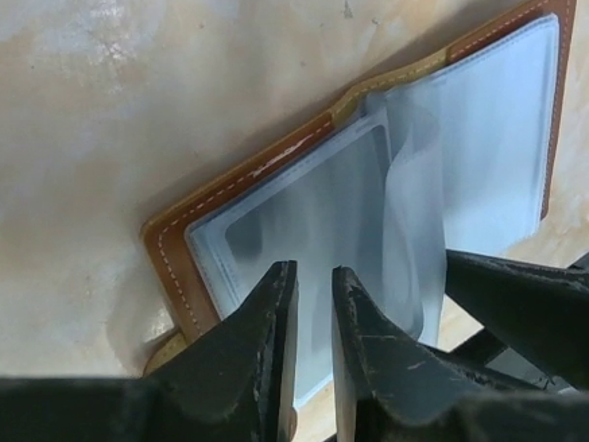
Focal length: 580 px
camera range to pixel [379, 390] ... 72 mm
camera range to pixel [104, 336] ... 145 mm
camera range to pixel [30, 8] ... 100 mm
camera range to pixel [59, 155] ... 116 mm
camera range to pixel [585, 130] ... 277 mm
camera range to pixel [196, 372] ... 80 mm
